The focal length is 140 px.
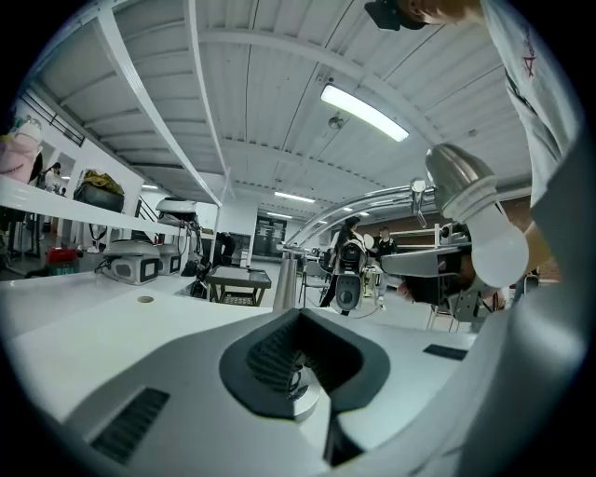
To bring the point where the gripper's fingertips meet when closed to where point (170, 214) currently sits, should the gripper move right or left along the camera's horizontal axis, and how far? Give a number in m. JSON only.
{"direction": "left", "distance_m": 0.896}

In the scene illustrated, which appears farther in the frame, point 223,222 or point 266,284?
point 223,222

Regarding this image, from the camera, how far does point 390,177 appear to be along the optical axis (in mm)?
2771

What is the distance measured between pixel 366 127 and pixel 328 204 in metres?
3.05

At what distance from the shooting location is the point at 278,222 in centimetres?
488.5

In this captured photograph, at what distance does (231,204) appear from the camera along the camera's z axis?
179.21 inches

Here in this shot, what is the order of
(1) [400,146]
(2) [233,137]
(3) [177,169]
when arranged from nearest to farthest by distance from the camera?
1. (3) [177,169]
2. (1) [400,146]
3. (2) [233,137]

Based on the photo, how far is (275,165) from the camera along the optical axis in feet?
9.97

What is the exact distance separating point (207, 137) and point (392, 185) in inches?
155.01

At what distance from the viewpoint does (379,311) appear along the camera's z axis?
220.8 cm

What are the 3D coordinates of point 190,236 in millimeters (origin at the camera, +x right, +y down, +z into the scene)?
(-777, 0, 891)

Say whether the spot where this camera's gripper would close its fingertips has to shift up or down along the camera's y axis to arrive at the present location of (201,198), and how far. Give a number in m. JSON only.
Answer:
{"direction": "up", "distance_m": 0.474}

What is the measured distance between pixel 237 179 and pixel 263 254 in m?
2.62

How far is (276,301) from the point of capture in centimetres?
17.3

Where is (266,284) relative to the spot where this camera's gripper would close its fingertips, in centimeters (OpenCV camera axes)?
(-29.0, 41.0, 117.7)

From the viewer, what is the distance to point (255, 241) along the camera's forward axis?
187.83 inches

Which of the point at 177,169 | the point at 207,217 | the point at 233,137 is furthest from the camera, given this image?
the point at 207,217

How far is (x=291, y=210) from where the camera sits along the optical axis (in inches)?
182.86

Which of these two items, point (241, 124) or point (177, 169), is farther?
point (241, 124)

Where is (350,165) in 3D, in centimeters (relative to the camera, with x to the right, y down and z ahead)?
(115.3, -150.9, 269.4)

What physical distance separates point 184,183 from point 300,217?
3887 millimetres

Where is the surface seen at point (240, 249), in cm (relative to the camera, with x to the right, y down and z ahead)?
(-191.6, 44.8, 464.2)

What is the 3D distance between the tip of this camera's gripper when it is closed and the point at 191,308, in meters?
0.48

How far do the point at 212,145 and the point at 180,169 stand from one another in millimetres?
519

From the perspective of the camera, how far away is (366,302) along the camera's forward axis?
2.66 metres

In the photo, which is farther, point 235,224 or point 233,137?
point 235,224

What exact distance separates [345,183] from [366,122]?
191.7 cm
